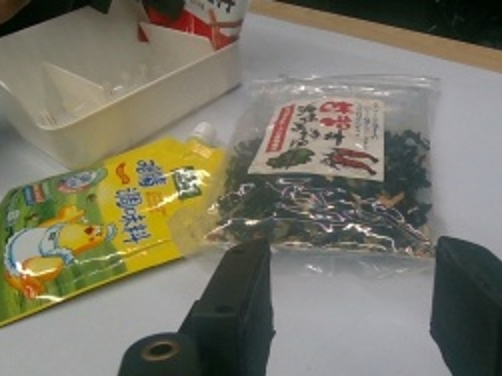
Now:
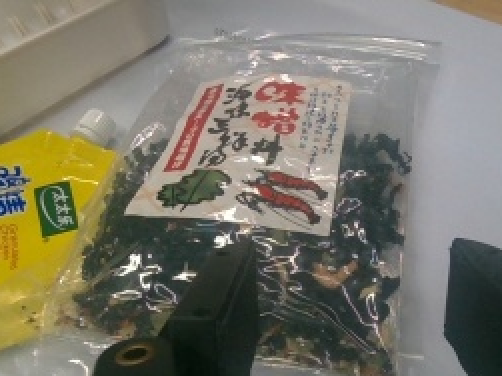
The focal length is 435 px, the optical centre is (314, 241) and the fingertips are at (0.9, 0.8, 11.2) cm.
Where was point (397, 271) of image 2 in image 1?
[429, 200]
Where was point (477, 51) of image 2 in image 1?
[465, 83]
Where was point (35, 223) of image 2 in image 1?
[173, 191]
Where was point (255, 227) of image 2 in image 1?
[335, 176]
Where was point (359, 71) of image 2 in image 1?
[387, 94]
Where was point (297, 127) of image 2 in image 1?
[351, 125]
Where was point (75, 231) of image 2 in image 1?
[199, 195]
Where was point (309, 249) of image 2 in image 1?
[372, 187]
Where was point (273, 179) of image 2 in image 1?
[342, 152]
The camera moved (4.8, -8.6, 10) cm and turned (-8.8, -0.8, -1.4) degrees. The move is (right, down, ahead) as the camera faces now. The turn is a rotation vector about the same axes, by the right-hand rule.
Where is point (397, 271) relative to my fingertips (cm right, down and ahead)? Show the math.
In image 1: (429, 200)
Lens distortion: small
Without the rotation = (429, 200) rotated by (8.8, 0.8, 1.4) degrees = (441, 134)
Parallax in y = 134 - 271 = -137 px
Pixels from centre = 134 - 241 = -107 px
Depth = (focal length × move down - pixels from centre × move ahead) / parallax = (435 × (-8.6) - (-107) × 10) / (-137) = (-3741 - (-1070)) / (-137) = -2671 / (-137) = 19.5 cm
Right of the camera = (x - centre x) × depth / focal length = (397 - 314) × 19.5 / 435 = 3.7 cm
Down from the camera = (y - centre y) × depth / focal length = (271 - 241) × 19.5 / 435 = 1.3 cm
Offset = (right, down, depth) - fingertips = (3.7, 1.3, 19.5) - (0.9, 0.8, 11.2) = (2.8, 0.5, 8.3) cm
Is that point where the fingertips would close? no
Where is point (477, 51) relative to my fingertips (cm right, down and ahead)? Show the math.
In image 1: (465, 83)
Lens distortion: small
Without the rotation = (465, 83) rotated by (8.8, 0.8, 1.4) degrees = (488, 5)
Parallax in y = 5 - 51 = -46 px
Pixels from centre = 5 - 241 = -236 px
Depth = (focal length × move down - pixels from centre × move ahead) / parallax = (435 × (-8.6) - (-236) × 10) / (-46) = (-3741 - (-2360)) / (-46) = -1381 / (-46) = 30.0 cm
Right of the camera = (x - centre x) × depth / focal length = (477 - 314) × 30.0 / 435 = 11.2 cm
Down from the camera = (y - centre y) × depth / focal length = (51 - 241) × 30.0 / 435 = -13.1 cm
Offset = (right, down, depth) - fingertips = (11.2, -13.1, 30.0) - (0.9, 0.8, 11.2) = (10.3, -13.9, 18.8) cm
Is that point where the fingertips would close? no
